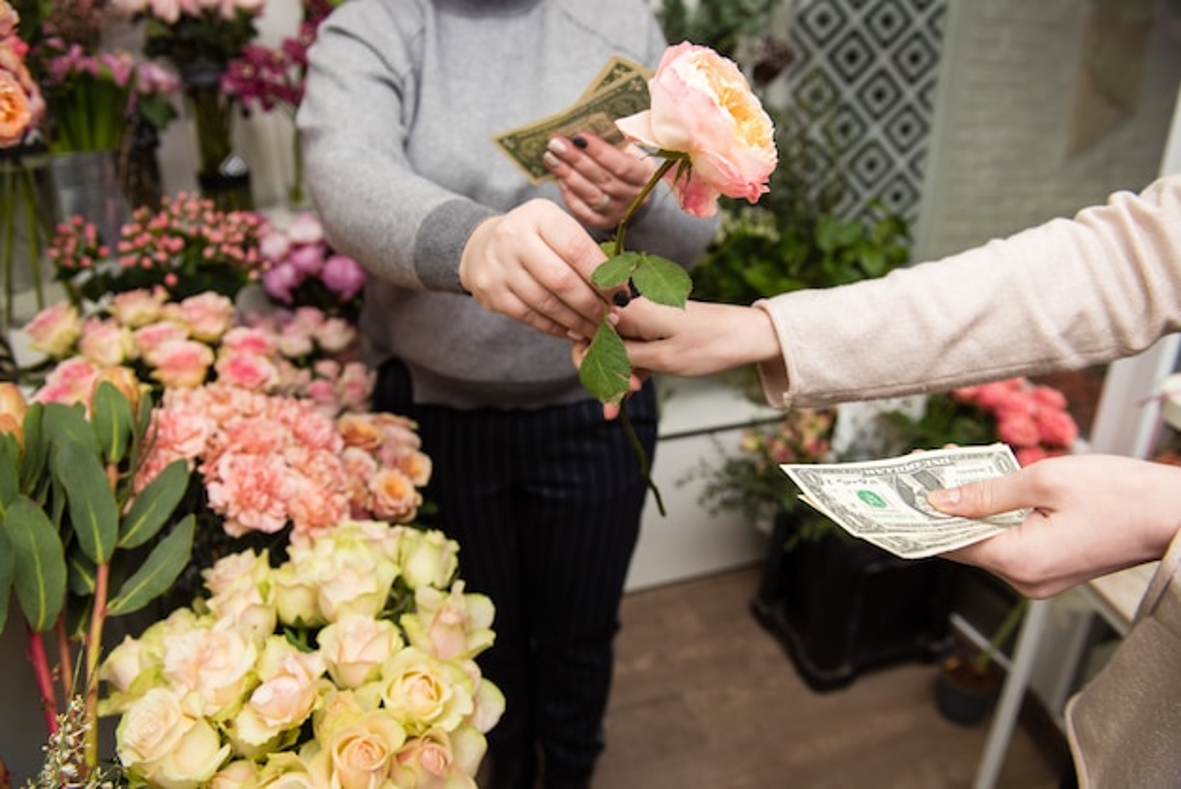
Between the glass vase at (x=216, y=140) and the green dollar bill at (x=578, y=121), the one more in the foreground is the green dollar bill.
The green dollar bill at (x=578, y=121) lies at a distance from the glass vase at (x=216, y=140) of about 0.82 meters.
